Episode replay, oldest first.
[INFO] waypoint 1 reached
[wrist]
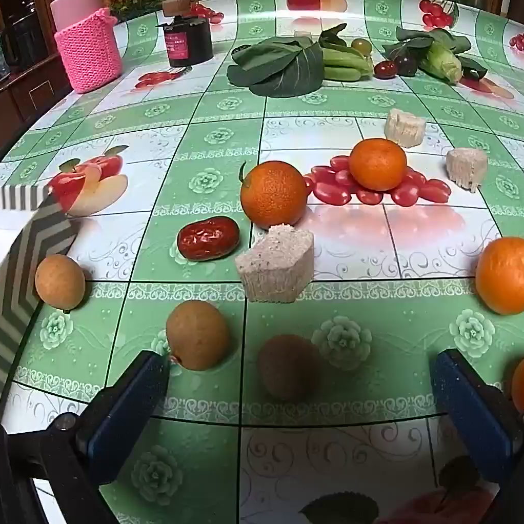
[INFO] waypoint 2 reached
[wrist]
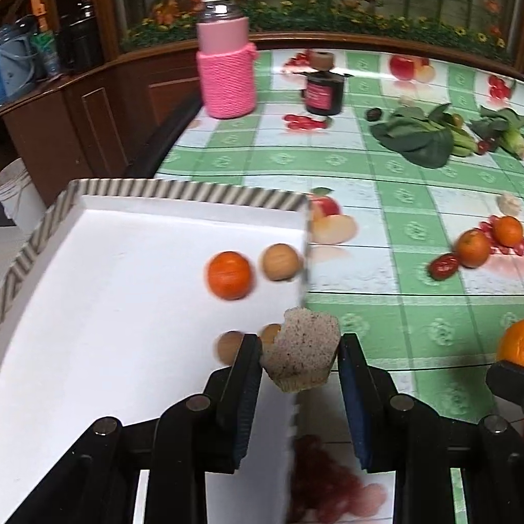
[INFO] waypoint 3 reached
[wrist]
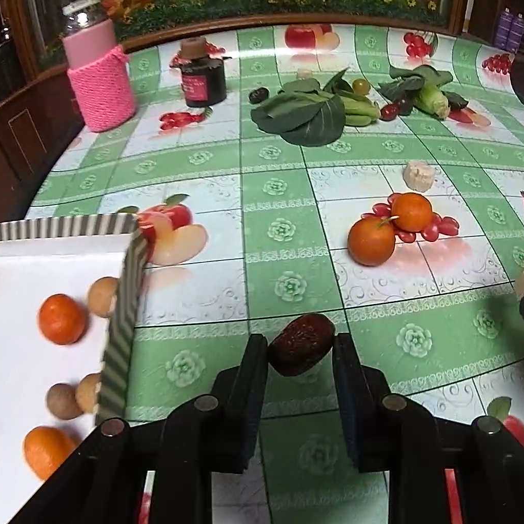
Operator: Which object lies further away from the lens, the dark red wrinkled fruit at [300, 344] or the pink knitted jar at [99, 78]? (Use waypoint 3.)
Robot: The pink knitted jar.
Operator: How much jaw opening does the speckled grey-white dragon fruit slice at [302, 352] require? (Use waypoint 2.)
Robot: 24 mm.
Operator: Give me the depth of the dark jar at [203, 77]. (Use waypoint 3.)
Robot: 330 mm.
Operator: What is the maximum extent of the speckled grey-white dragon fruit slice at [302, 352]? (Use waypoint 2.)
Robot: 33 mm.
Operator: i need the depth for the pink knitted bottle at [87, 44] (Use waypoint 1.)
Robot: 250 mm.
